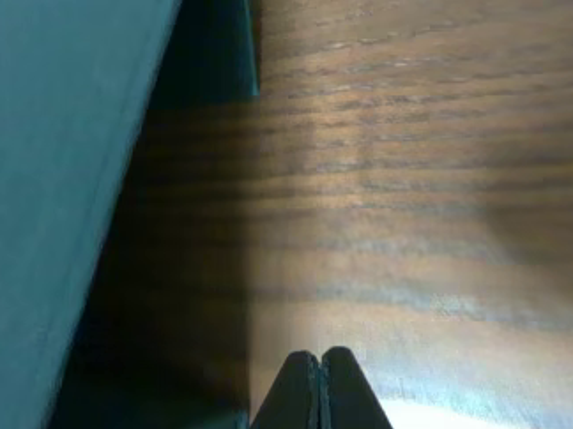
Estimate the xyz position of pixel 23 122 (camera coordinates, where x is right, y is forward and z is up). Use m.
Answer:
(-0.069, 0.152, 0.024)

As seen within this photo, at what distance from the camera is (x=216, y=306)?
192 mm

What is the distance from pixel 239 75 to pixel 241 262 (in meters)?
0.063

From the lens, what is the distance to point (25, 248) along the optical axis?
0.132 metres

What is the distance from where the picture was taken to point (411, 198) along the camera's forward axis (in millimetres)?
164

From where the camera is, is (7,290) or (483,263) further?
(483,263)

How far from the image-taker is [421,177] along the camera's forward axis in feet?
0.535

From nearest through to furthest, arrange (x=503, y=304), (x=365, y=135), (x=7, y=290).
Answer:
(x=7, y=290) < (x=503, y=304) < (x=365, y=135)

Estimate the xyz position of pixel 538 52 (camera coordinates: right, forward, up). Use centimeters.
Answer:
(6.8, 15.0, 4.4)

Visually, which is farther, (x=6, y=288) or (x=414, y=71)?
(x=414, y=71)

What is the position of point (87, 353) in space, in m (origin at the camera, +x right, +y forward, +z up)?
(-0.072, 0.215, -0.051)

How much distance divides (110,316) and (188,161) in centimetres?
6.4

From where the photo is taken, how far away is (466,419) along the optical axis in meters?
0.153

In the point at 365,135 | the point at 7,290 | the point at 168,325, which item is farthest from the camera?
the point at 168,325

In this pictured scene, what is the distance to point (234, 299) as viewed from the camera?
7.43 inches

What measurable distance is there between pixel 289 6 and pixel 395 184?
7.1 cm

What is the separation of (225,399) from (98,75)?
10.7cm

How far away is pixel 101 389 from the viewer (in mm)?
195

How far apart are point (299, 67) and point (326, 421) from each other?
13.2 cm

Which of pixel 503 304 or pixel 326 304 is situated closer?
pixel 503 304

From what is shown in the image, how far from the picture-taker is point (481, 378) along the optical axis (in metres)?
0.152

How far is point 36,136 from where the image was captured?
0.483ft

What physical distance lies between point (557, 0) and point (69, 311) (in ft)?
0.473
